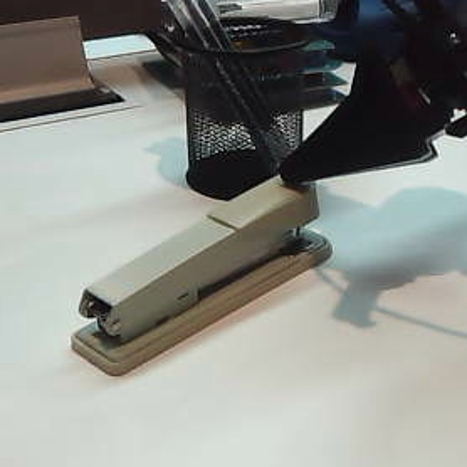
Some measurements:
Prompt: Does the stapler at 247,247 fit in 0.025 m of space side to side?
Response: no

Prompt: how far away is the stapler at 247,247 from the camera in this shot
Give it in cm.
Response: Roughly 39.8 cm from the viewpoint.

